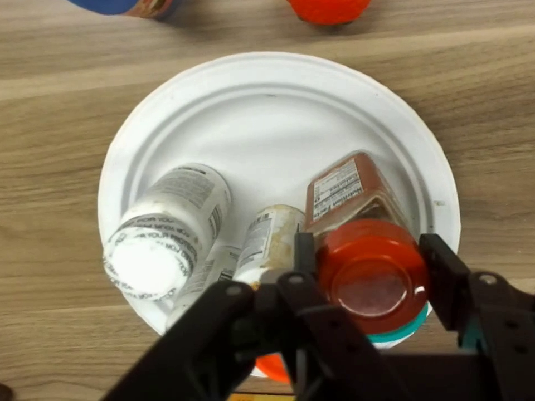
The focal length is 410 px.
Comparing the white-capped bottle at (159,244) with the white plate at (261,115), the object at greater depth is the white plate.
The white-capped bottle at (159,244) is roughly 43 millimetres across.
